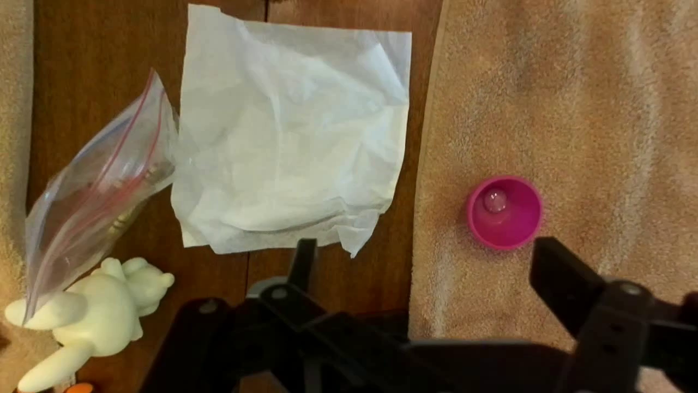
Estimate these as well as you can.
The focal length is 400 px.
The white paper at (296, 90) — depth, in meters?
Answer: 0.313
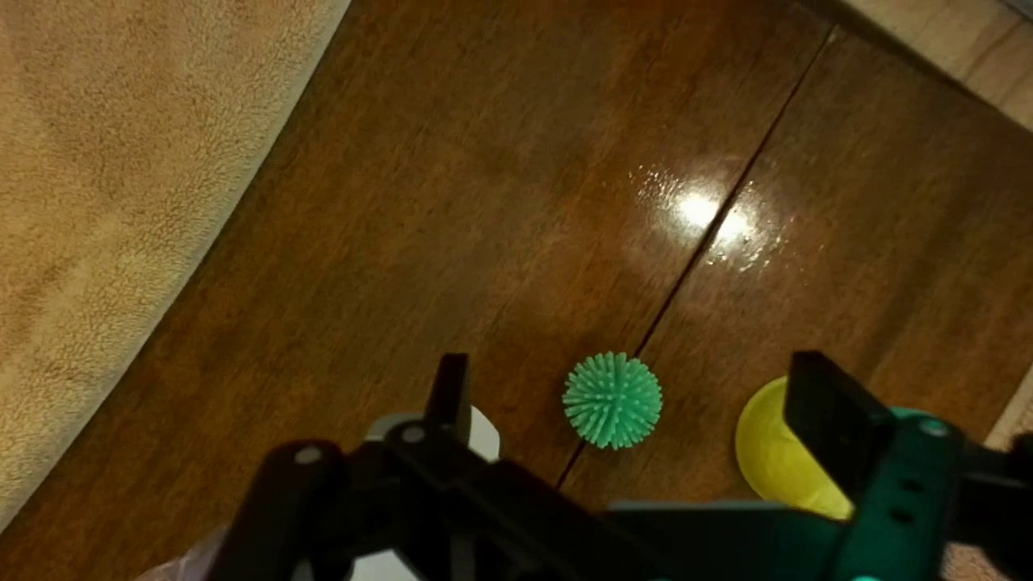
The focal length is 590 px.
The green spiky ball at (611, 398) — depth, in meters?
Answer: 0.222
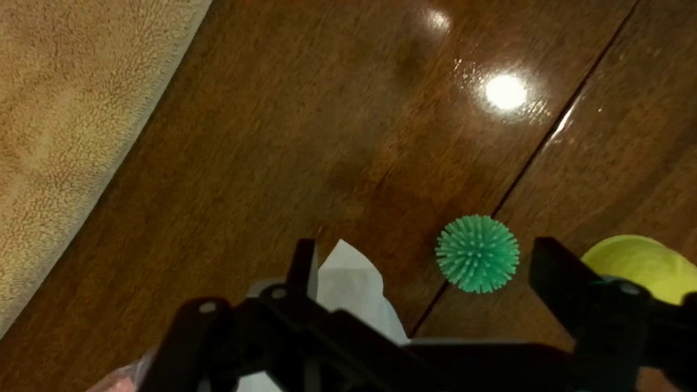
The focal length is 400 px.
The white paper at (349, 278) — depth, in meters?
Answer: 0.218
